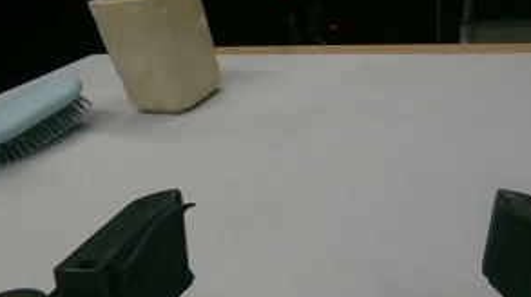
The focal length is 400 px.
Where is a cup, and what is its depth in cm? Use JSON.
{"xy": [147, 15], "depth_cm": 33.5}
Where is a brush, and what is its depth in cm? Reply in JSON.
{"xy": [37, 116], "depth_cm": 36.2}
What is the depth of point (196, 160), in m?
0.31
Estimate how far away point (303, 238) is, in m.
0.22
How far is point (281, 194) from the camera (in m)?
0.25
